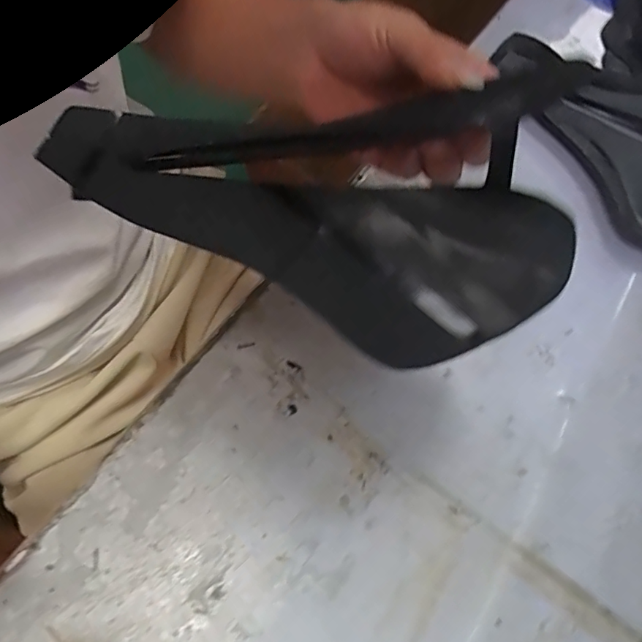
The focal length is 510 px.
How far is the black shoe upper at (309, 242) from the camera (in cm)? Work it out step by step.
Opposite edges: (52, 127), (597, 74)
Physical size ~ 25.4 cm
Size in pixels = sqrt((597 - 52)**2 + (127 - 74)**2) = 548 px
Depth = focal length * physical size / size in pixels = 510 * 25.4 / 548 = 23.6 cm
